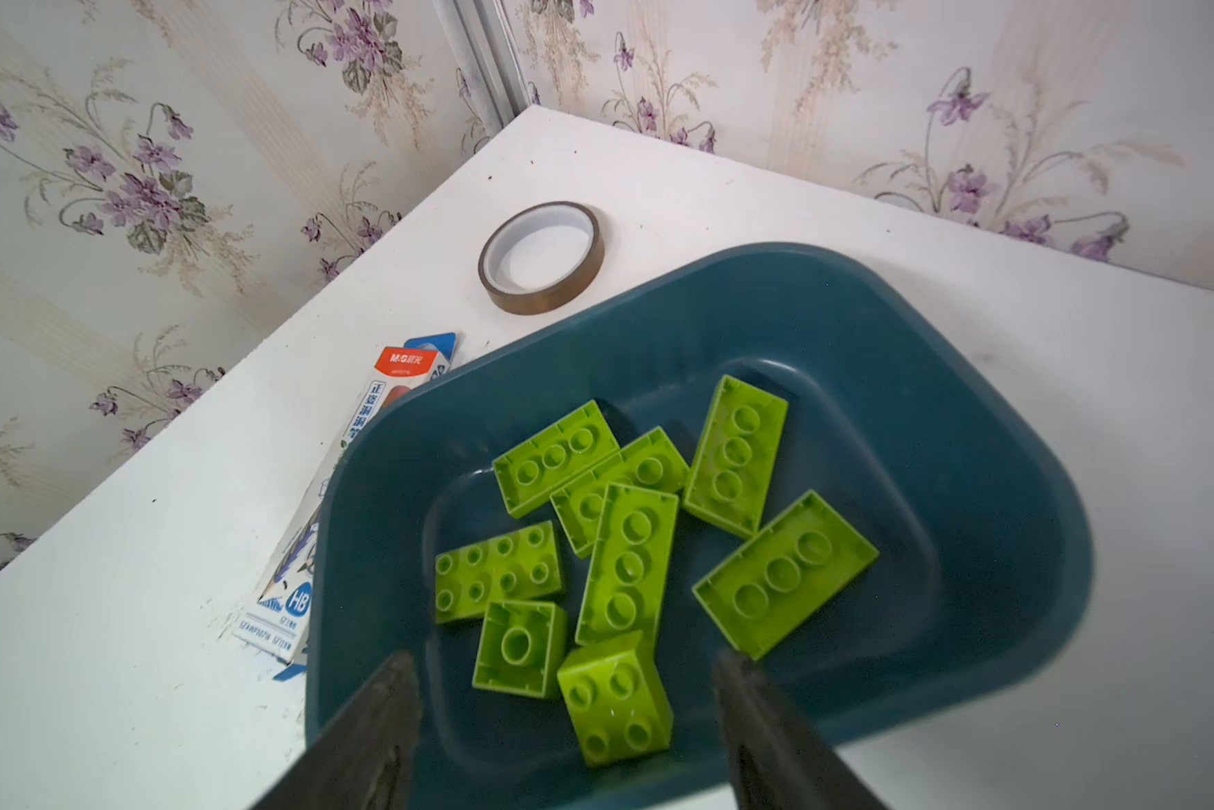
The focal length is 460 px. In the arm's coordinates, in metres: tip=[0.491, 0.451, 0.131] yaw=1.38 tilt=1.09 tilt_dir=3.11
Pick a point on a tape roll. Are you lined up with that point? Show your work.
Tape roll: at (541, 256)
Where the gripper would land, going straight down: (630, 703)
Offset right in the image ≈ -0.045 m
Offset up in the image ≈ 0.272 m
Image right, in the arm's axes = (cos(yaw), sin(yaw)) = (cos(1.38), sin(1.38)) = (0.190, 0.982)
Image up, in the arm's axes = (-sin(yaw), cos(yaw)) = (-0.982, 0.190)
Move = offset right × image right + offset up × image up = -0.045 × (0.190, 0.982) + 0.272 × (-0.982, 0.190) = (-0.276, 0.007) m
Goal = tip + move = (0.491, 0.451) + (-0.276, 0.007) = (0.215, 0.458) m
Length of the move = √((-0.276)² + 0.007²) = 0.276 m
Lined up (within 0.02 m)? 0.276 ≥ 0.02, so no
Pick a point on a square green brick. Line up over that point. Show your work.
Square green brick: at (613, 697)
Where the gripper would land, going straight down: (630, 703)
Offset right in the image ≈ -0.005 m
Offset up in the image ≈ 0.002 m
Image right, in the arm's axes = (cos(yaw), sin(yaw)) = (cos(1.38), sin(1.38)) = (0.190, 0.982)
Image up, in the arm's axes = (-sin(yaw), cos(yaw)) = (-0.982, 0.190)
Move = offset right × image right + offset up × image up = -0.005 × (0.190, 0.982) + 0.002 × (-0.982, 0.190) = (-0.003, -0.005) m
Goal = tip + move = (0.491, 0.451) + (-0.003, -0.005) = (0.488, 0.446) m
Length of the move = √((-0.003)² + (-0.005)²) = 0.006 m
Lined up to begin with (within 0.02 m)? 0.006 < 0.02, so yes
